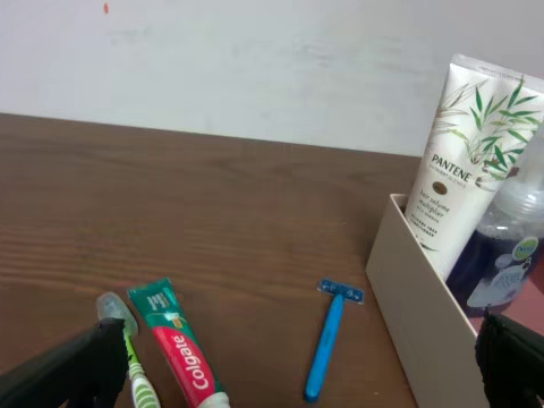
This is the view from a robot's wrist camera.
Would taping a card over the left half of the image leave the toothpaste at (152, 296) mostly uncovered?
no
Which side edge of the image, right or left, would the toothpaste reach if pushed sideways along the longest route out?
right
